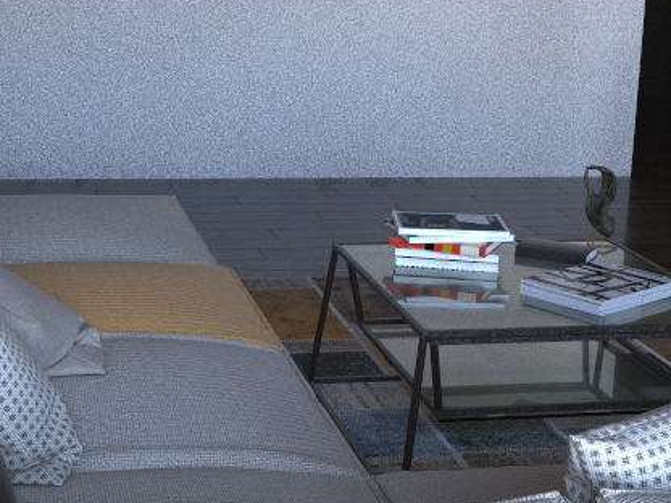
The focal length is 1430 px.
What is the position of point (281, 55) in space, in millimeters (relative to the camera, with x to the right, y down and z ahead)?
(-244, -883, 6400)

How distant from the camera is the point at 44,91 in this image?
619 cm

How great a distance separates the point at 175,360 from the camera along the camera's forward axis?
104 inches

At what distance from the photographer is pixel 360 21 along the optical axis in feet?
21.2

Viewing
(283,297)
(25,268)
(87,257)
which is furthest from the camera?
(283,297)

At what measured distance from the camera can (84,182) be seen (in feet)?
20.5

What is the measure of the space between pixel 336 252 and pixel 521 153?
332cm

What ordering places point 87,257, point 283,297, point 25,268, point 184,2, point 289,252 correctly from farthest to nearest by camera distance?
point 184,2, point 289,252, point 283,297, point 87,257, point 25,268

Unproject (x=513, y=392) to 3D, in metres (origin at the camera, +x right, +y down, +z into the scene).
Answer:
(0.40, 0.31, 3.24)

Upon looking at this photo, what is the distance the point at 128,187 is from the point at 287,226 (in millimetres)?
940

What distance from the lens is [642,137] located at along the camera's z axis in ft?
26.7

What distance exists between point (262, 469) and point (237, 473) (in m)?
0.06

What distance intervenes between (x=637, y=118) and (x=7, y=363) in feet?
23.8

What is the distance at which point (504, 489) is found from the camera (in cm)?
224

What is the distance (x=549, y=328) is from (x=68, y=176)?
372 cm

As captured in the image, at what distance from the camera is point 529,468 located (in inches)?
92.7

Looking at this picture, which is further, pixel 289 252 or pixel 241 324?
pixel 289 252

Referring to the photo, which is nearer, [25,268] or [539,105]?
[25,268]

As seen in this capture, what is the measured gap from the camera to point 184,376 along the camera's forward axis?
2.56m

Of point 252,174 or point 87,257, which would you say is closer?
point 87,257

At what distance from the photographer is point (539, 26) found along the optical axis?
666 cm

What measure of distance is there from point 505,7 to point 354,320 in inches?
106

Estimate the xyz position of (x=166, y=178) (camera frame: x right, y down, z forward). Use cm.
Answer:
(-76, -33, 642)
